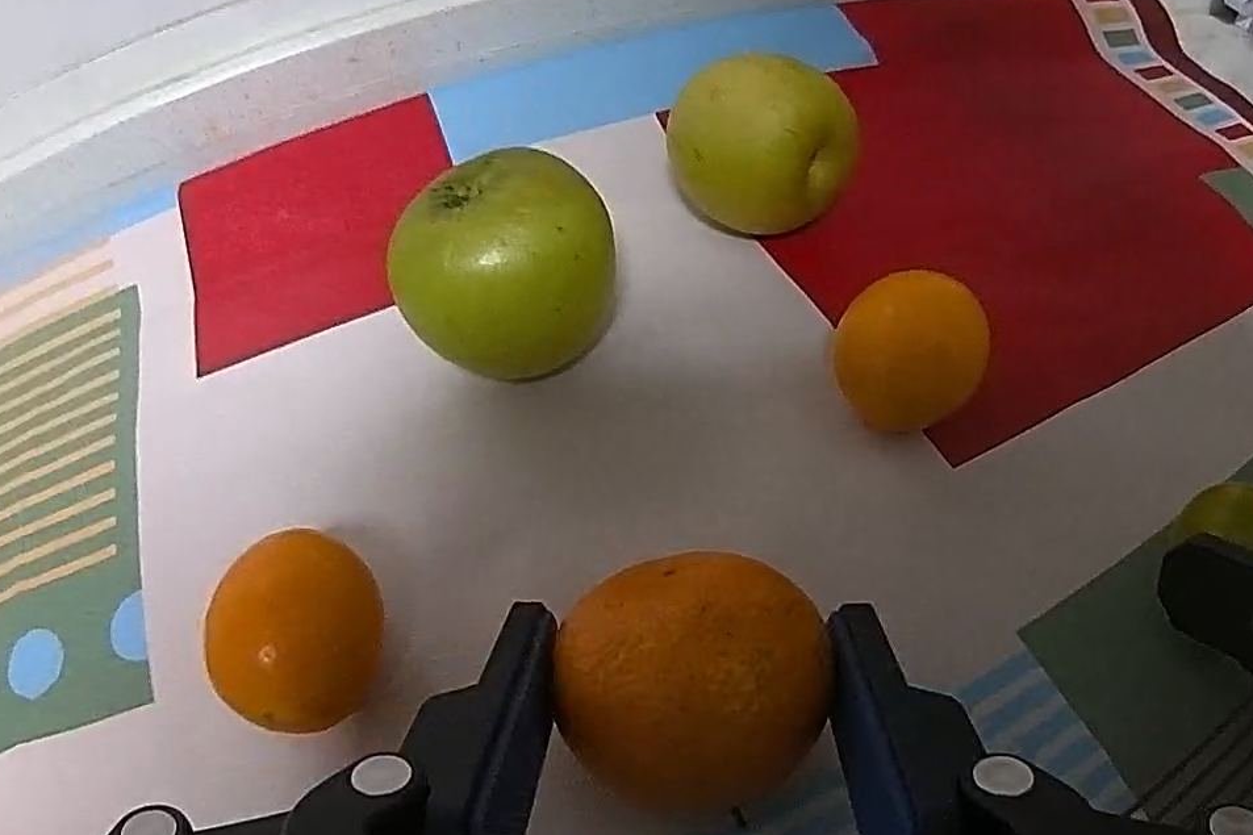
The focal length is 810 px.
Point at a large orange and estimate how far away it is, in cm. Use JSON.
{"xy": [692, 677], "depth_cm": 9.8}
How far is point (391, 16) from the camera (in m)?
0.22
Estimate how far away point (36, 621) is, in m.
0.13
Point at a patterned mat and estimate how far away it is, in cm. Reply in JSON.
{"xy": [1069, 211], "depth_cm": 22.7}
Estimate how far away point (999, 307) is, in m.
0.20
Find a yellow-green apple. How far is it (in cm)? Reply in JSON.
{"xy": [763, 140], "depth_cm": 18.6}
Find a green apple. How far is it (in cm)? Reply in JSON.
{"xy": [500, 261], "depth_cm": 15.2}
